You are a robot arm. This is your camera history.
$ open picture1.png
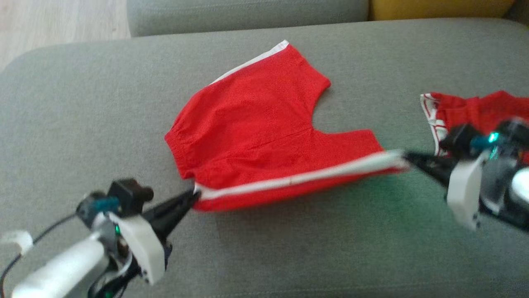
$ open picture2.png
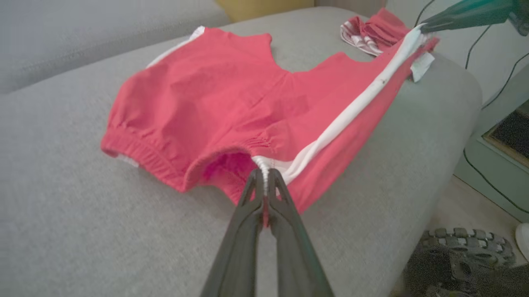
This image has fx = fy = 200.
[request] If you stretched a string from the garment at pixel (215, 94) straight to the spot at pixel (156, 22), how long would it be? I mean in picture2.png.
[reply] roughly 14.9 inches
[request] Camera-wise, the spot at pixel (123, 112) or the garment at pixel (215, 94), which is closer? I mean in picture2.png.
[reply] the spot at pixel (123, 112)
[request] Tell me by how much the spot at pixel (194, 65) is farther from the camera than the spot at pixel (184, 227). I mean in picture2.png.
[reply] roughly 4.1 inches
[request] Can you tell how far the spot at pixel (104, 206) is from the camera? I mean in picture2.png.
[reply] roughly 6.6 inches
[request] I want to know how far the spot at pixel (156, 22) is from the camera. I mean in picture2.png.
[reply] roughly 18.2 inches
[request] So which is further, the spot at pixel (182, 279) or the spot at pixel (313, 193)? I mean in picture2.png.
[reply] the spot at pixel (182, 279)
